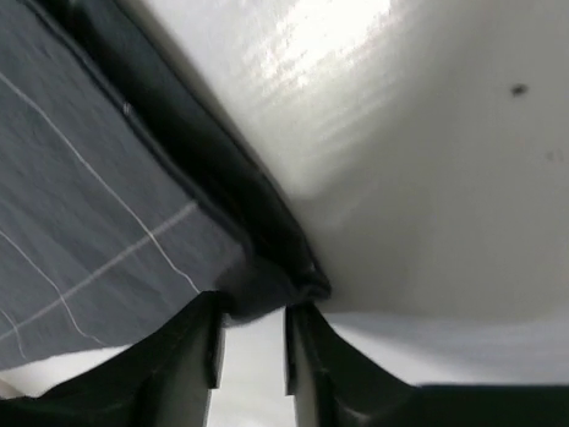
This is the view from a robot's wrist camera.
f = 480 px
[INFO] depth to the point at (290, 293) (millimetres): 131
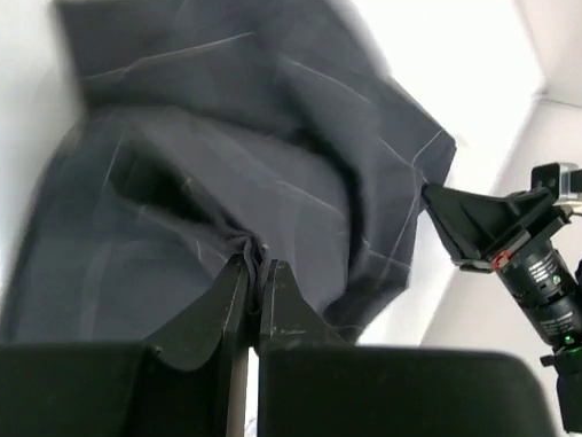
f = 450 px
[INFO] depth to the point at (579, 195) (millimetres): 442
